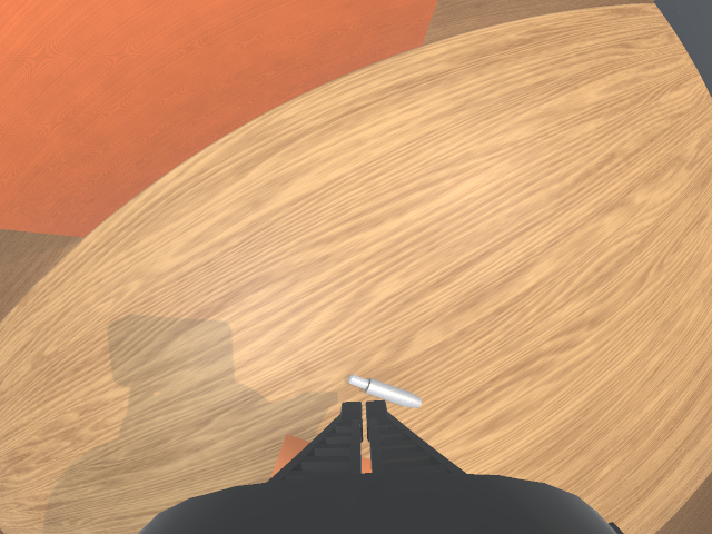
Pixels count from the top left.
Camera view: the surface at [638, 177] left or right of the gripper? Format: JSON
Answer: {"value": "right"}
How far should you strafe to line up with the plug @ [386, 392]? Report lengths in cm. Format: JSON Count right as positive.
Answer: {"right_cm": 1.3}
what's the forward distance to the plug @ [386, 392] from the fingertips along the approach axis
Report lengths in cm. Format: JSON
Answer: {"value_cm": 3.7}
How far am I from the surface at [583, 189], measured at the fingertips? Report lengths in cm. Format: JSON
Answer: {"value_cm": 19.3}
Give me the depth of the surface at [638, 177]. Report lengths in cm. Format: JSON
Answer: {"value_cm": 18.7}
need to line up on the surface at [638, 403], how much each way
Report lengths in cm. Format: JSON Count right and down as positive.
Answer: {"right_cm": 22.4, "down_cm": 5.0}
how far ahead of the gripper tips is the surface at [638, 403] along its axis
Report lengths in cm. Format: JSON
Answer: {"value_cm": 5.2}
